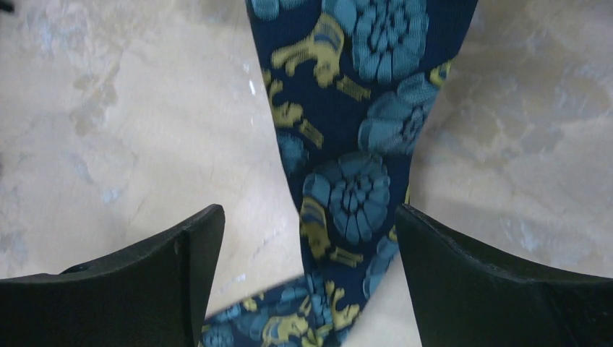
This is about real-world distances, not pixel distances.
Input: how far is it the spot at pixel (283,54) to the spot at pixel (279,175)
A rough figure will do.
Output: 12 cm
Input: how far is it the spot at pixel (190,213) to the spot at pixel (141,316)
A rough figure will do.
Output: 17 cm
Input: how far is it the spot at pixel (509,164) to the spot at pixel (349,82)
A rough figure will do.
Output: 12 cm
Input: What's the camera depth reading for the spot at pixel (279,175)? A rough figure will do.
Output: 22 cm
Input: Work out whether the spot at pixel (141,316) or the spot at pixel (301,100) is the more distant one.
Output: the spot at pixel (301,100)
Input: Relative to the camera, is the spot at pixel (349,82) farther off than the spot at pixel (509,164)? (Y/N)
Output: N
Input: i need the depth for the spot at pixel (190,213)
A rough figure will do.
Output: 24 cm
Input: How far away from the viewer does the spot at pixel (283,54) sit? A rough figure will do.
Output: 10 cm
